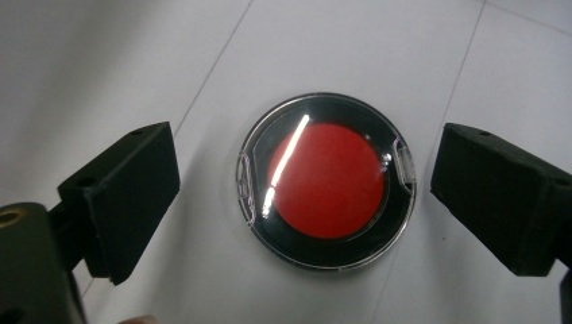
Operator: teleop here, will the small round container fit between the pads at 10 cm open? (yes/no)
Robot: yes
